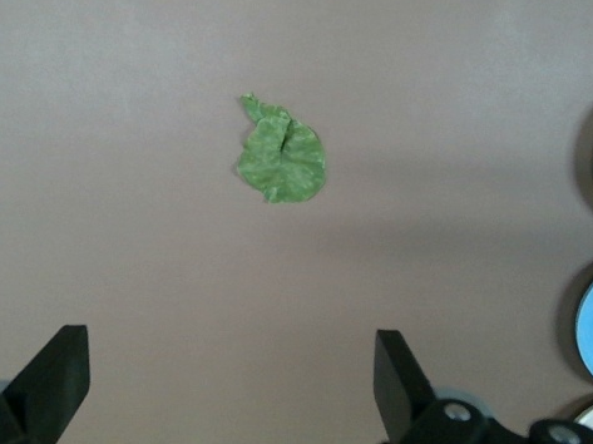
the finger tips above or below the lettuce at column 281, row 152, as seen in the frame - Below
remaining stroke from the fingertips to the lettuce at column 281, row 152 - 0.445 m
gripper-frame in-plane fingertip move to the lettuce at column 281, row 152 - Right 0.032 m, up 0.045 m
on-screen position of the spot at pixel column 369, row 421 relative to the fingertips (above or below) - Below
